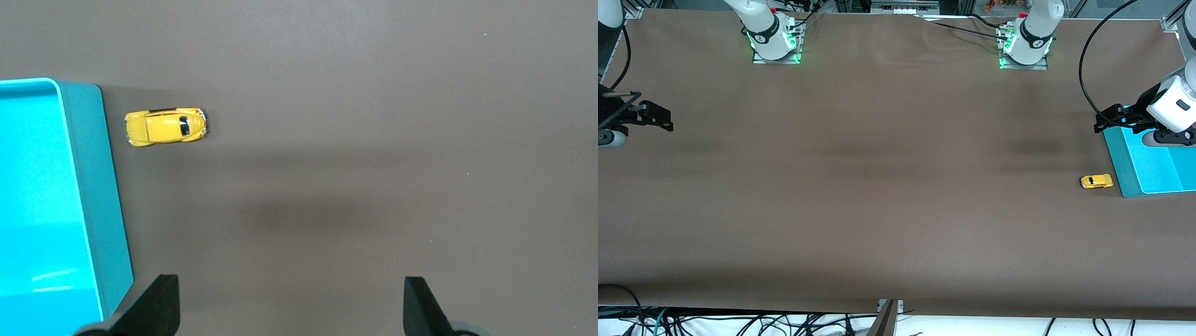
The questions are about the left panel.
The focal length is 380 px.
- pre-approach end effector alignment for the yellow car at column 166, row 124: 7 inches left and 2 inches up.
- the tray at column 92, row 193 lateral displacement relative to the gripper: 10 inches left.
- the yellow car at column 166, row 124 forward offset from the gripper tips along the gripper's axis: 13 inches.
